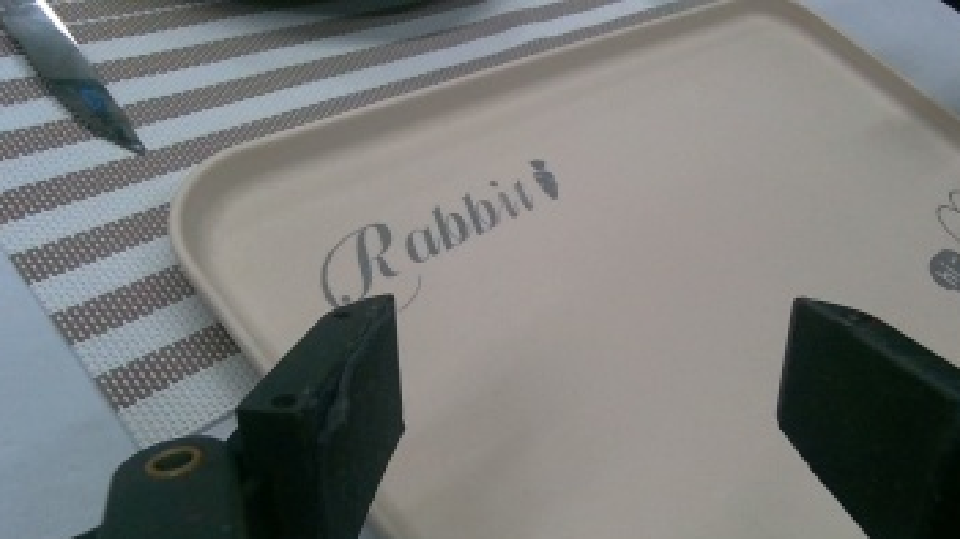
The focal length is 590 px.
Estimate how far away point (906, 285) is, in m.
0.249
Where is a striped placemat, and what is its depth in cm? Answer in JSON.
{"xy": [225, 72], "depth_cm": 21.3}
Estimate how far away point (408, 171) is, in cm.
20.6
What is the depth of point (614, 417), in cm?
17.3
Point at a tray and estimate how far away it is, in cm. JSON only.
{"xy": [597, 203], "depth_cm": 22.3}
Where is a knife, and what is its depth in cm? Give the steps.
Location: (58, 64)
Edge pixels: (49, 90), (87, 63)
Apparent size = √((87 - 49)² + (90 - 63)²) = 47 px
Physical size ≈ 1.5 cm
Distance from the camera = focal length × physical size / apparent size = 590 × 1.5 / 47 = 18.8 cm
